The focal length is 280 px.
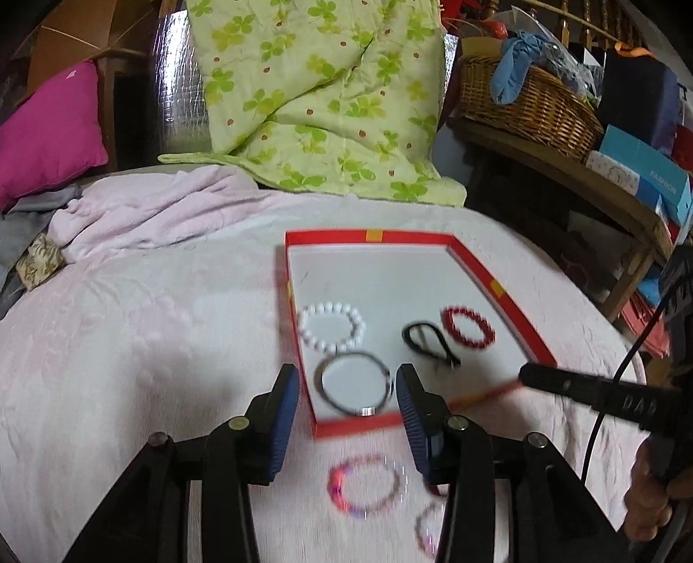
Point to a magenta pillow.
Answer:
(48, 131)

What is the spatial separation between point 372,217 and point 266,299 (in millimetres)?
301

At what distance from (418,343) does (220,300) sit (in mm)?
216

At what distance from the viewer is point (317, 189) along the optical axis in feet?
1.980

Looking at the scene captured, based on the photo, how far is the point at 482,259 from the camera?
453 mm

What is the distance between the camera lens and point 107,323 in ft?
0.743

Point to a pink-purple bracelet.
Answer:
(364,485)

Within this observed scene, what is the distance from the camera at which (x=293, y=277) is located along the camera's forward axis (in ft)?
1.066

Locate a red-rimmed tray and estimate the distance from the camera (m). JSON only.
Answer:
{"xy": [499, 288], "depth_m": 0.331}

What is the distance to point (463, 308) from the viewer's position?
1.015 feet

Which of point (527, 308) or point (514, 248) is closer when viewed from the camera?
point (527, 308)

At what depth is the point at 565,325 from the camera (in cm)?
34.1

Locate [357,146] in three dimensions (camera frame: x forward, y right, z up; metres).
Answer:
(0.717, 0.030, 0.382)

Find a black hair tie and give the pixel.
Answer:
(429, 343)

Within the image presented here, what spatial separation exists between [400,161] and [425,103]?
0.265 metres

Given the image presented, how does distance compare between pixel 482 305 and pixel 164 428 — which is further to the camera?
pixel 482 305

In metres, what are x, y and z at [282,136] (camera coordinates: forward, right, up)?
(0.694, -0.179, 0.415)

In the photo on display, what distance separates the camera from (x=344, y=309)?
0.287 meters

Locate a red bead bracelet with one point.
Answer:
(468, 328)

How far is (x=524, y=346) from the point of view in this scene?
0.281 meters

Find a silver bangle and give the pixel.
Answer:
(355, 390)

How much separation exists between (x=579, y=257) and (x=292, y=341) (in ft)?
2.927

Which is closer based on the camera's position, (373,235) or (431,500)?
(431,500)
